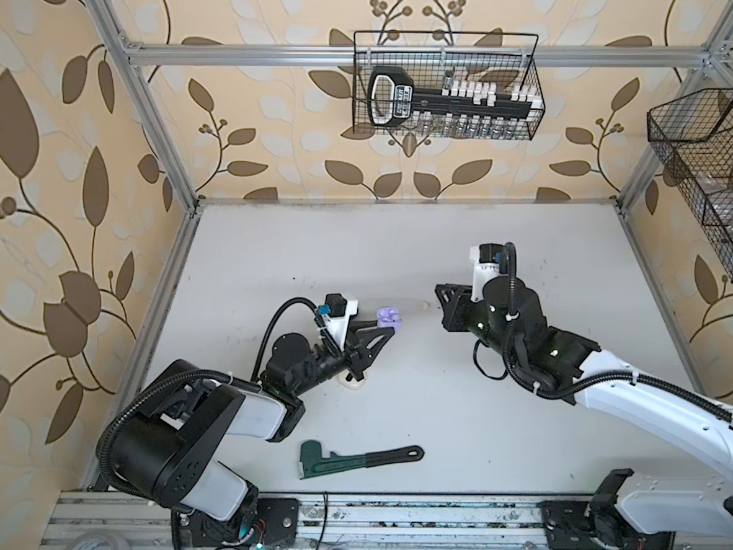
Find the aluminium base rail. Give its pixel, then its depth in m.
(379, 542), 0.739 m
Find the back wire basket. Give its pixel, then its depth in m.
(442, 86), 0.826 m
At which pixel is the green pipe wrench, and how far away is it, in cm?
(310, 464), 80.0 cm
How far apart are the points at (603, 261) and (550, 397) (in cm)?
64.5
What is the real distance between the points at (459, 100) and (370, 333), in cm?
45.5
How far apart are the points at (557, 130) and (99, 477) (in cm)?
118.1
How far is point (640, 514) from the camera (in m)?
0.604
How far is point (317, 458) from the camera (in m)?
0.809
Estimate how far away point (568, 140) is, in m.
1.108
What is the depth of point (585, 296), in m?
1.040
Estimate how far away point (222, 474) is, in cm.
59.2
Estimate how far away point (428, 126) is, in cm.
88.5
